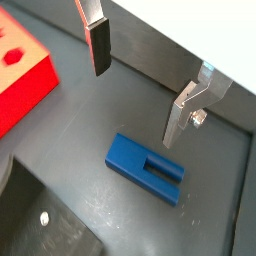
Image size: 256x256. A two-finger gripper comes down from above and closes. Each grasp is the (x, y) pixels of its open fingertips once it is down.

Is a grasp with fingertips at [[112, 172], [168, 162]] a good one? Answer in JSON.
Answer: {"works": false, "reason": "too_narrow"}

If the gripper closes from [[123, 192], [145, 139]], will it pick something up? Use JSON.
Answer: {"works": true}

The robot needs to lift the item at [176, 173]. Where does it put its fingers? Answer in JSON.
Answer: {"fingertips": [[134, 195], [151, 145]]}

